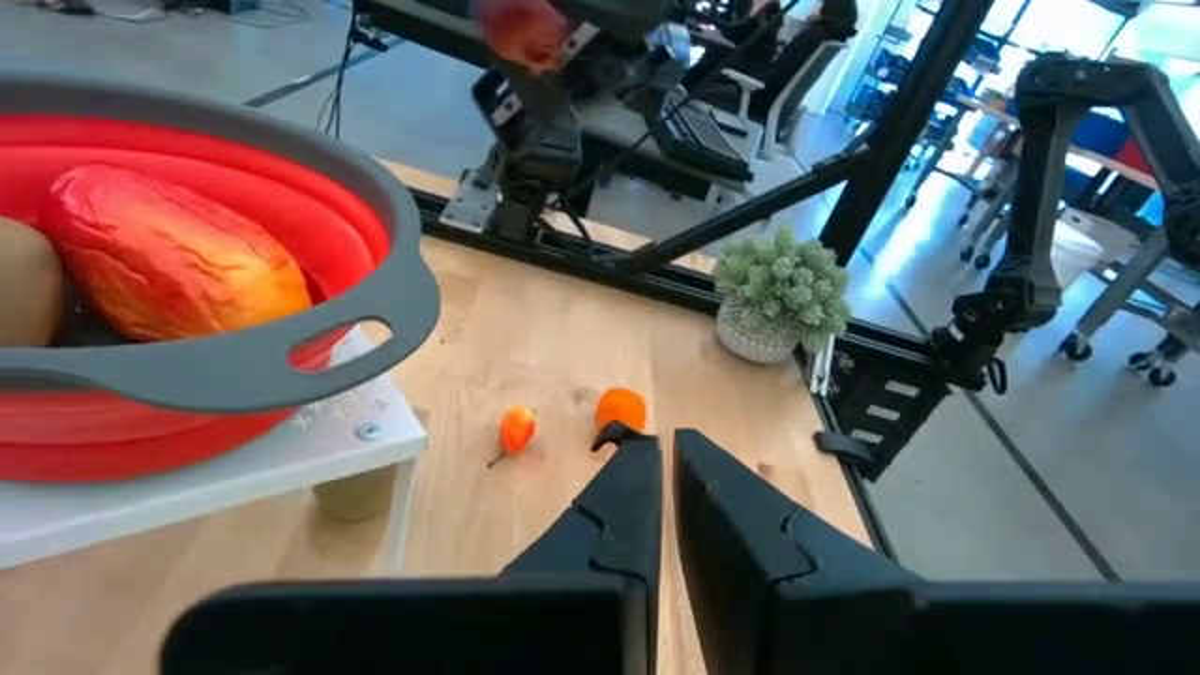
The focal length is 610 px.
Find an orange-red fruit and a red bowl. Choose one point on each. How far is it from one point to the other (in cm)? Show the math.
Orange-red fruit: at (527, 45), depth ≈ 32.6 cm
Red bowl: at (81, 434), depth ≈ 16.9 cm
Offset in the image plane ≈ 21.4 cm
Depth offset = 32.6 - 16.9 = 15.7 cm
Distance = √(offset in the image plane² + depth offset²) = √(21.4² + 15.7²) = 26.5 cm
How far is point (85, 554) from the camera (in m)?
0.31
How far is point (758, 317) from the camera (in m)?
0.62
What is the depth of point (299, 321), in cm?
16.9
